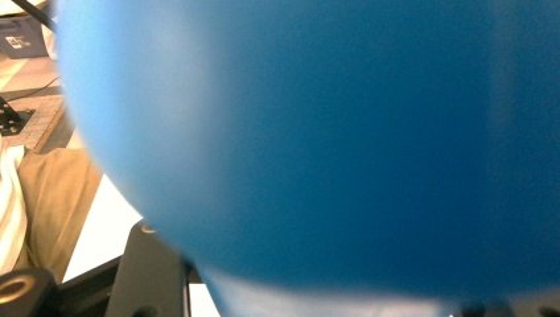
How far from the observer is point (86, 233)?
0.619 ft

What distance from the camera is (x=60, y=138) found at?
1.209 metres

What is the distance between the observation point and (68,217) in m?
0.324

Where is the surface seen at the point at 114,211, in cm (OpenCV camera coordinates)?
(-11.5, 3.8, 19.9)

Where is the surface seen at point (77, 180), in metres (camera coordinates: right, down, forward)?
(-0.244, 0.027, 0.344)

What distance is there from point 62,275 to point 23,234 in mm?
66

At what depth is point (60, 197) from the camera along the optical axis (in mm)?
327

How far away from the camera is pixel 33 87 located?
1.510 meters

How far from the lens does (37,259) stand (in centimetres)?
31.0

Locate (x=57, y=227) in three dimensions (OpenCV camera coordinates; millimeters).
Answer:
(-249, 78, 319)

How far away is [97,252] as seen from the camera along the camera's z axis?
0.586 feet

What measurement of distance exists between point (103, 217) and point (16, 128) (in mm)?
1507

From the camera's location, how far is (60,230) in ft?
1.048

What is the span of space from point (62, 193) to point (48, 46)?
193.2cm

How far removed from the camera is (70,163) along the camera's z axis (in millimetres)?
355

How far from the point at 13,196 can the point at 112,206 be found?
0.185 m
